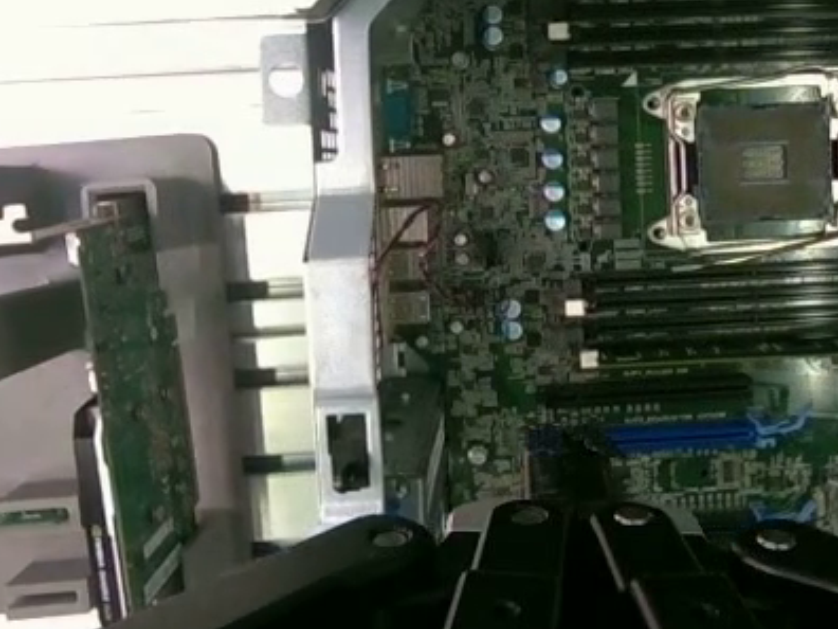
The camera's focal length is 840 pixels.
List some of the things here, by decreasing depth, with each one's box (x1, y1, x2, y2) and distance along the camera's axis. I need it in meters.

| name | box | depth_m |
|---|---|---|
| blue plastic part | [605, 413, 810, 455] | 0.359 |
| green circuit board | [78, 193, 197, 610] | 0.316 |

